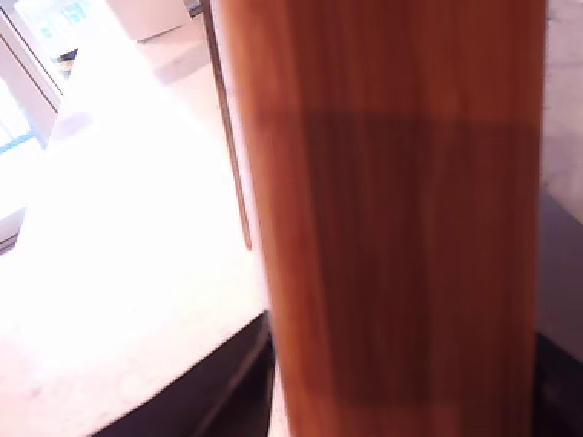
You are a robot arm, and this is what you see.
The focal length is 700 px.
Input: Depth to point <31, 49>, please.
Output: 271.8 cm.
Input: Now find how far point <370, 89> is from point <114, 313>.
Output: 30.3 cm.
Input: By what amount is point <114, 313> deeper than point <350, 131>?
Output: 28.0 cm.
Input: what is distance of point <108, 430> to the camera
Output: 9.3 cm.
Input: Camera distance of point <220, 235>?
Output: 36.7 cm.
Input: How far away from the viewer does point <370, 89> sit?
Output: 7.1 cm.
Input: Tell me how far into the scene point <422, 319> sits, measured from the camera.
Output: 8.3 cm.
